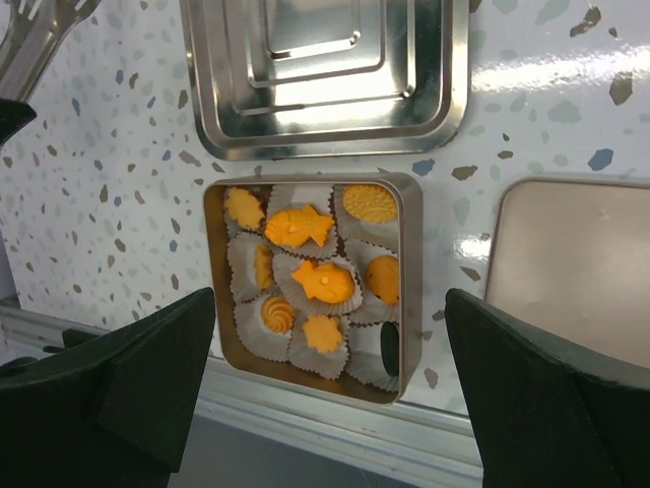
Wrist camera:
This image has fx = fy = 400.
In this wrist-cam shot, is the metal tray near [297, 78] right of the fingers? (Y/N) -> N
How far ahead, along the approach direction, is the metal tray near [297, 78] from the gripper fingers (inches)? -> 10.1
